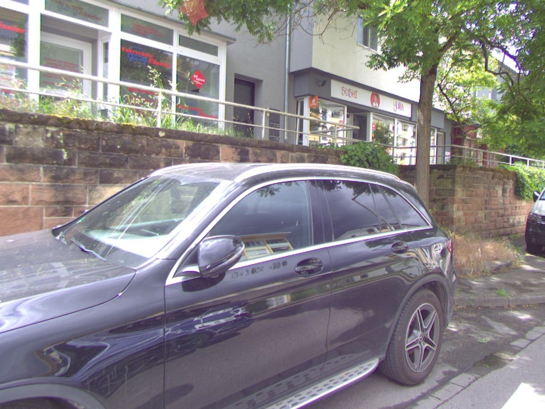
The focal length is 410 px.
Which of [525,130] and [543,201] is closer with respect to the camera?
[525,130]

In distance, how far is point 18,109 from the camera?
389 cm

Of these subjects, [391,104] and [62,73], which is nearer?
[62,73]

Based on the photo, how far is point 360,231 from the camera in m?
3.42

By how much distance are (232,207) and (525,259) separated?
7.60 m

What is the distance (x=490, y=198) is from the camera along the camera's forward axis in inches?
420

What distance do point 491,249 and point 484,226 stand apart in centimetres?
209

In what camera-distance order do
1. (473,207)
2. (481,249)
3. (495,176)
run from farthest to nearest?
(495,176)
(473,207)
(481,249)

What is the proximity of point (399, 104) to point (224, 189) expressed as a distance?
550 inches

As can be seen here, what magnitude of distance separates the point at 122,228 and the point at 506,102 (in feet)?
33.4

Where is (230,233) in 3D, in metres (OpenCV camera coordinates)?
(-0.35, 0.23, 3.47)

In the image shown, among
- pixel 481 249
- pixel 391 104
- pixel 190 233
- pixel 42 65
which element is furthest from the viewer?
pixel 391 104

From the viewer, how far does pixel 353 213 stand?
309 cm

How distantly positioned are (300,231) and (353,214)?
102cm

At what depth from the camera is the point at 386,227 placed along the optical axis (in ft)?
10.3

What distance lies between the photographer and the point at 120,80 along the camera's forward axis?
170 inches

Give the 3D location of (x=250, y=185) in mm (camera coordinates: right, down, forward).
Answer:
(-129, -102, 2318)

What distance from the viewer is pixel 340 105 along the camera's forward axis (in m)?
13.4

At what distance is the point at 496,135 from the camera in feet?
36.3

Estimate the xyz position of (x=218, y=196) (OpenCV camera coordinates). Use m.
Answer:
(-0.30, -0.05, 2.29)

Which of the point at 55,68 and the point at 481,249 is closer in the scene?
the point at 55,68

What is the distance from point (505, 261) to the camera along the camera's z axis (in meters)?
7.17

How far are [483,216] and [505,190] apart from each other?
4.82 ft
